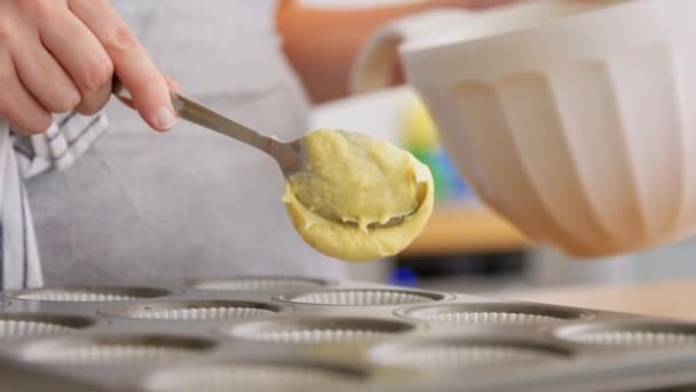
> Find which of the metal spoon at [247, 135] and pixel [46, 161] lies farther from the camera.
pixel [46, 161]
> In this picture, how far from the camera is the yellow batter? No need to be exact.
83cm
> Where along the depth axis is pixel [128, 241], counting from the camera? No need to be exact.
102cm
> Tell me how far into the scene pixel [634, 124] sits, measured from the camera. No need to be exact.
91cm
